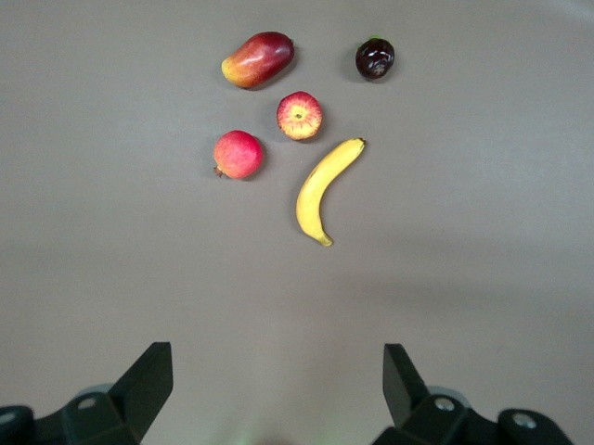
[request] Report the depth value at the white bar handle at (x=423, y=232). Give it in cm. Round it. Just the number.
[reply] No white bar handle visible
[request] Locate the banana with one point.
[reply] (x=313, y=193)
